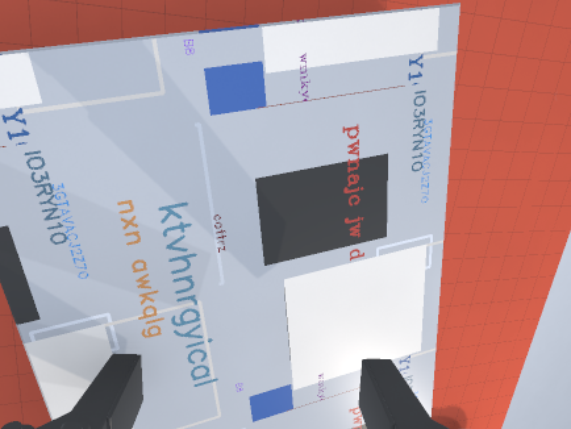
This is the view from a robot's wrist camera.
Q1. What depth would a depth sensor at the camera report for the spot at (57, 4)? Report lengths in mm.
A1. 138 millimetres

Q2. The spot at (513, 290) vs the spot at (236, 161): is the first one nearer the camera?
A2. no

Q3. the depth at the box @ (217, 240)? Report lengths in mm.
A3. 141 millimetres

Q4. Which is nearer to us in this shot, the spot at (261, 200) or the spot at (482, 83)?
A4. the spot at (261, 200)

Q5. Find the distance between the spot at (57, 4) and the spot at (540, 411). Report lengths in mm.
A5. 1767 millimetres

